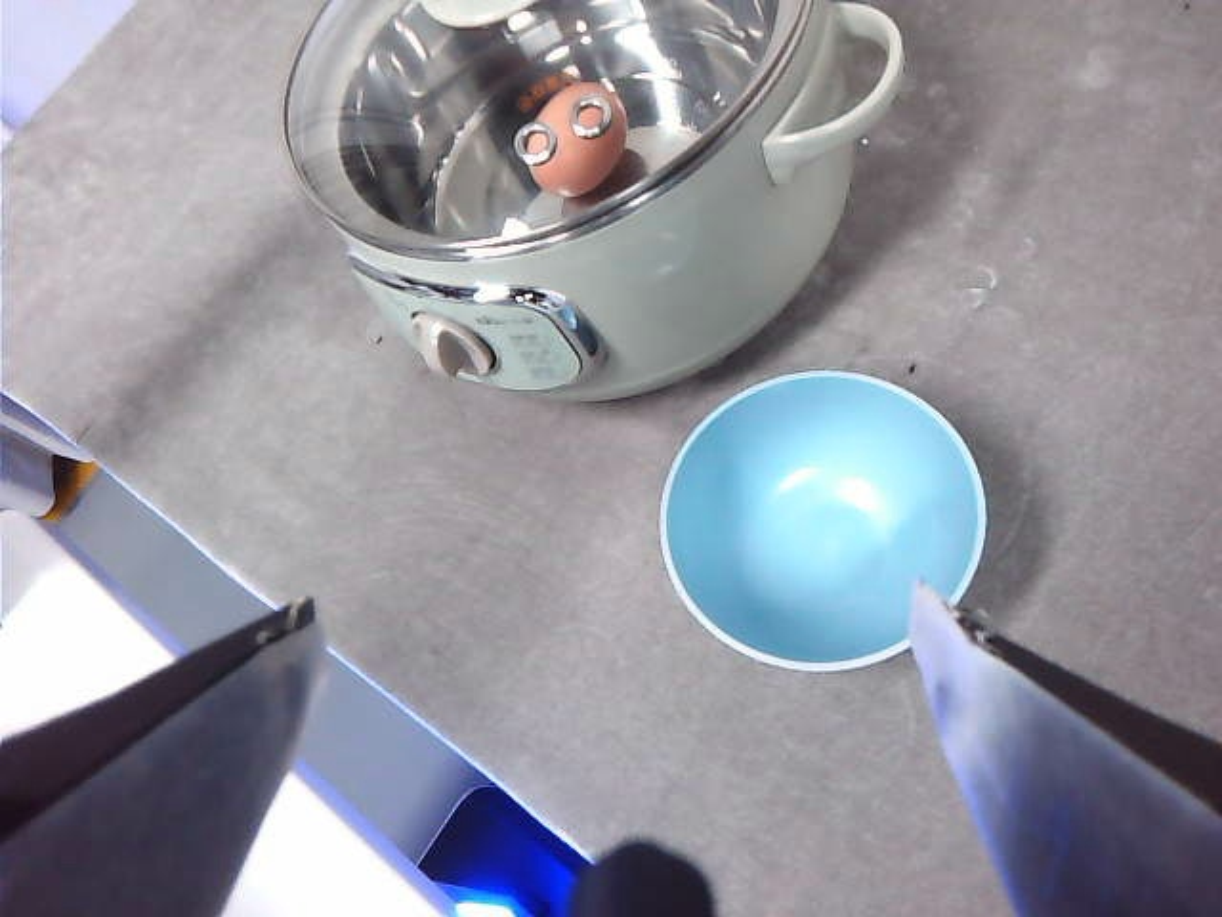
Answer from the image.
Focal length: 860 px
The straight-line distance between the brown egg at x=569, y=163 and the lid at x=409, y=106 is 8.2 centimetres.
The brown egg has a width of 5.5 centimetres.
